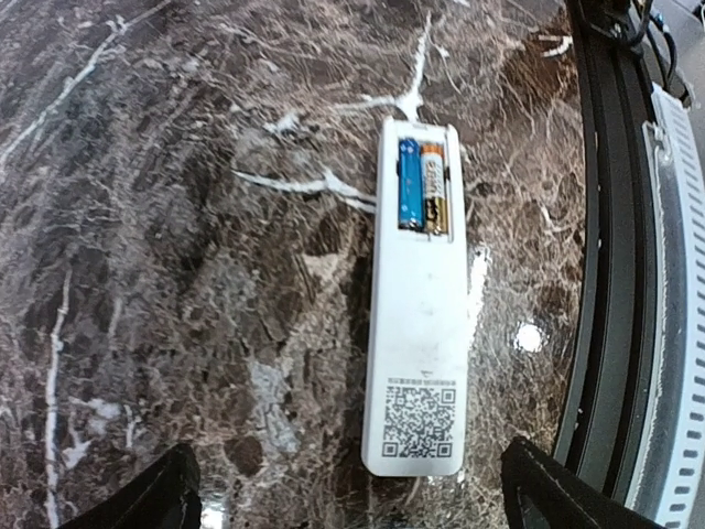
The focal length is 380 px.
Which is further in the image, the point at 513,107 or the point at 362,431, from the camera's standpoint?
the point at 513,107

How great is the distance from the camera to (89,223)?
160 mm

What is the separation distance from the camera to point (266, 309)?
0.501 ft

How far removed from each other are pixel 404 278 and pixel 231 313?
0.235ft

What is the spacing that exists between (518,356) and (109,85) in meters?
0.28

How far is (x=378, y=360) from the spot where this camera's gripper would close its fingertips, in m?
0.04

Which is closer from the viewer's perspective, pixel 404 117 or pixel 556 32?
pixel 404 117

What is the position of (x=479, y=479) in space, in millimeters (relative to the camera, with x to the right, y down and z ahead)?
(57, 90, 134)

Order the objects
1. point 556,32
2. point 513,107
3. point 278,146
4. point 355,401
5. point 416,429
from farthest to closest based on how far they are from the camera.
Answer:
1. point 556,32
2. point 513,107
3. point 278,146
4. point 355,401
5. point 416,429

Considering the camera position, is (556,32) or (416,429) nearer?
(416,429)

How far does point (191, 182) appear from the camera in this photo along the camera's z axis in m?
0.17

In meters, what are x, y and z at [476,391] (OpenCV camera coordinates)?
(0.056, 0.053, 0.146)

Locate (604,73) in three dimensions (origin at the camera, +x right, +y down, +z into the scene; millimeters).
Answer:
(207, -153, 223)

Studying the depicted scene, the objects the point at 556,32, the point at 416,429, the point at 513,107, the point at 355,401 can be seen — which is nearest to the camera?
the point at 416,429

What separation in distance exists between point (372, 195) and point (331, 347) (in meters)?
0.07

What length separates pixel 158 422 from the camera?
0.13 m

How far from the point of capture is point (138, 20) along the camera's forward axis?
21.1 centimetres

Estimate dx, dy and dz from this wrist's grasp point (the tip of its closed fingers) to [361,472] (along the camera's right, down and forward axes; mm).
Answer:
(5, 27, 42)

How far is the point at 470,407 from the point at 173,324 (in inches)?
5.11

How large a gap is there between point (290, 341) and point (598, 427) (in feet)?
0.50

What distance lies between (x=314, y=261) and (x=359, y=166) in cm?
5.2

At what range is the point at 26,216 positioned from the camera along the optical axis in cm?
15.9

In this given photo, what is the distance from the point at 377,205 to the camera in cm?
15.4

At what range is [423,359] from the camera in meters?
0.13

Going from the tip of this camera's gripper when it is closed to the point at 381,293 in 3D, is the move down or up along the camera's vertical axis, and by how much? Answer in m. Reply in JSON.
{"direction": "up", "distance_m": 0.044}

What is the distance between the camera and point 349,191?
0.564ft

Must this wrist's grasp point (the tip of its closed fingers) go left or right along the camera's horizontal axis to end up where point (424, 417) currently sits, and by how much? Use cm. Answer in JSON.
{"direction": "right", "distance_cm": 2.6}
